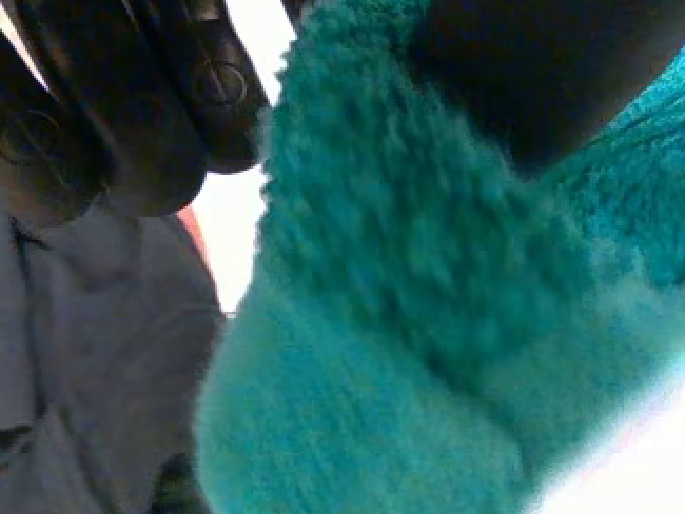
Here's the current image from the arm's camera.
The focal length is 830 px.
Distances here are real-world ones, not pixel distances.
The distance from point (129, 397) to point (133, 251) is 47 millimetres.
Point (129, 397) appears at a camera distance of 198 millimetres.
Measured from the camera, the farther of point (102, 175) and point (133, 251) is point (133, 251).
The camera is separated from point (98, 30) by 115 millimetres.
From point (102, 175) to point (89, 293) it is 109 millimetres.
